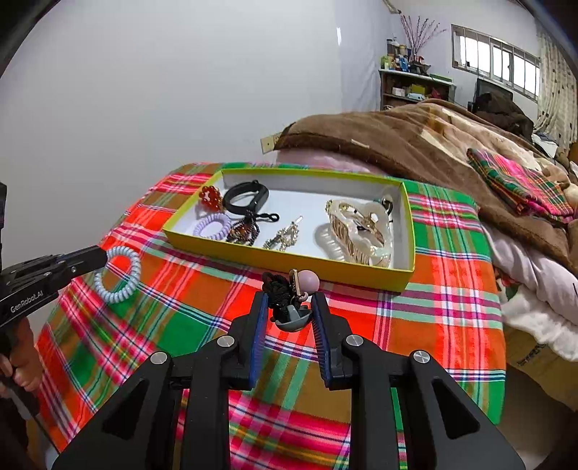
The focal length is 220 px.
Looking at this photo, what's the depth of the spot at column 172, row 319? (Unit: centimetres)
18.9 cm
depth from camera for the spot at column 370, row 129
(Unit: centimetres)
43.6 cm
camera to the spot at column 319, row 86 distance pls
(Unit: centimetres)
118.2 cm
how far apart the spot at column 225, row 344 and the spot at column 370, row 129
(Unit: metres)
0.513 m
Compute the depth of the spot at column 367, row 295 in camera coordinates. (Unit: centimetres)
18.7 cm
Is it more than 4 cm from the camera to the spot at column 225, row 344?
Yes
